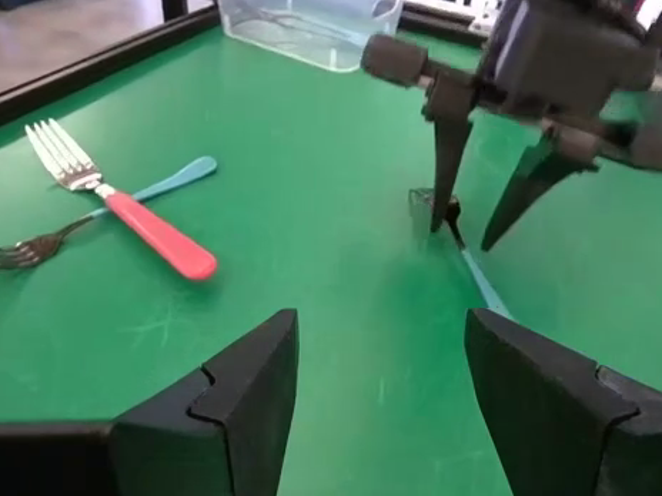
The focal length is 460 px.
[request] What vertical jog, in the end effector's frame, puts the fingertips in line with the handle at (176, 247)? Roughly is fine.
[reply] down: 3 centimeters
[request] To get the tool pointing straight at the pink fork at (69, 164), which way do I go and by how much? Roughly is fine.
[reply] left: 20 centimeters and up: 0 centimeters
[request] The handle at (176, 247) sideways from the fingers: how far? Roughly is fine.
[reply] left: 10 centimeters
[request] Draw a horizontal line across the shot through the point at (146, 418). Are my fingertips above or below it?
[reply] above
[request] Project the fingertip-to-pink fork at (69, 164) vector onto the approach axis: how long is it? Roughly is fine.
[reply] 23 centimeters
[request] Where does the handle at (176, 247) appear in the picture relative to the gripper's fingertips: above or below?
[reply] above
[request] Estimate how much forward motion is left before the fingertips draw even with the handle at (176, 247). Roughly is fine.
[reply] 15 centimeters
